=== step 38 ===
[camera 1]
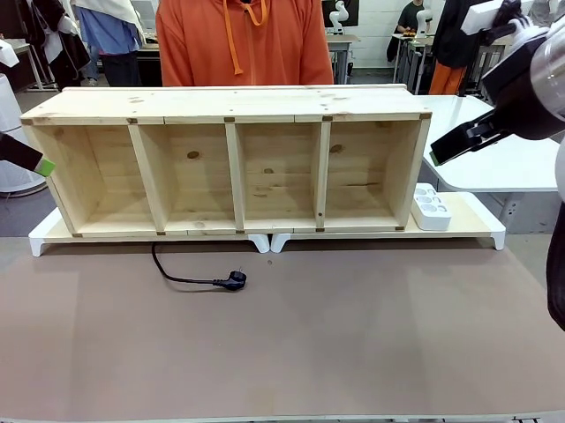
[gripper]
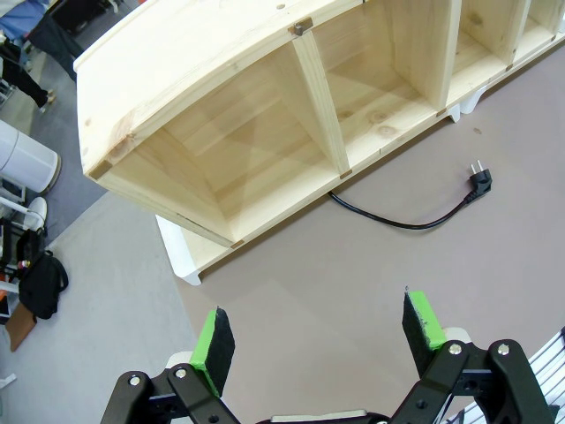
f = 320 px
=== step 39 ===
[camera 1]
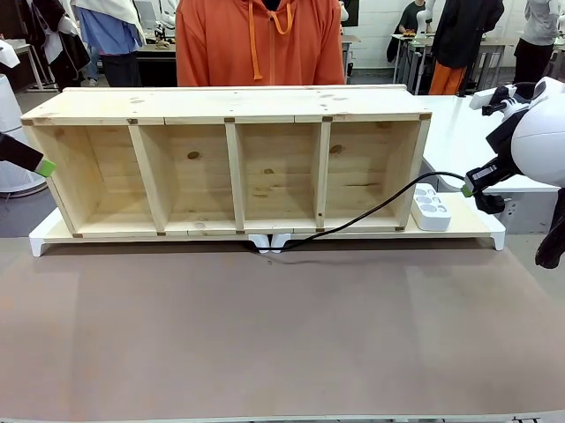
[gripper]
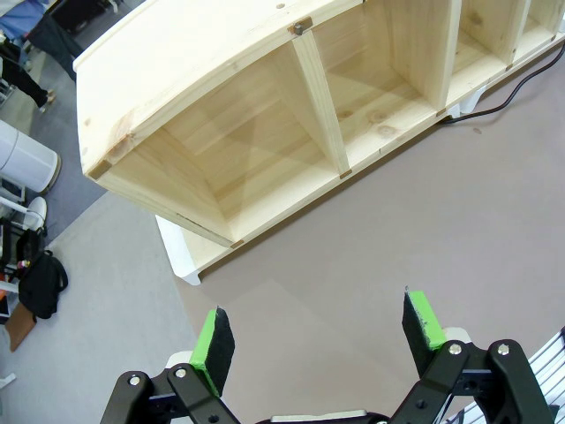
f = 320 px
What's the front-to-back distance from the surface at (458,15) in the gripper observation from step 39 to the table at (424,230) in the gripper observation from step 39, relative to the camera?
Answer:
Approx. 0.194 metres.
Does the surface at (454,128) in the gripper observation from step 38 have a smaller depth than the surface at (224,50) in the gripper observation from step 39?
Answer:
No.
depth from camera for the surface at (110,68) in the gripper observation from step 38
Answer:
Approx. 0.263 metres.
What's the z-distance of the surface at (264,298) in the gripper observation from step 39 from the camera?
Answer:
Approx. 0.500 metres.
